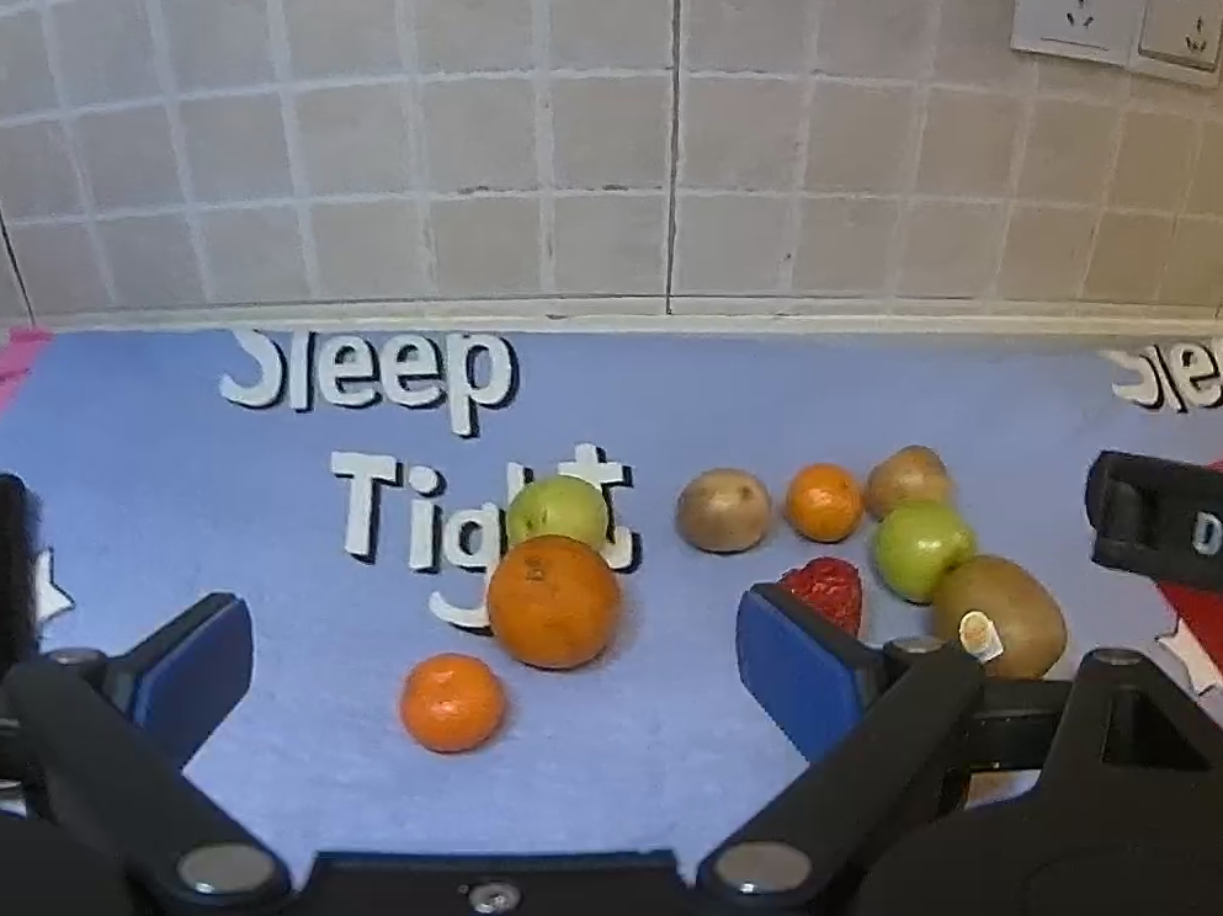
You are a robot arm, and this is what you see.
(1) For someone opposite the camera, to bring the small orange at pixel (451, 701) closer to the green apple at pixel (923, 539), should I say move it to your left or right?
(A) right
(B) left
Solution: B
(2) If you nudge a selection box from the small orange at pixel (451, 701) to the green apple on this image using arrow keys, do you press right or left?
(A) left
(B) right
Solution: B
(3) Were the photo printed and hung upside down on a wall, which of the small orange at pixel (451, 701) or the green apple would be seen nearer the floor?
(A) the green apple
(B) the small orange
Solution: A
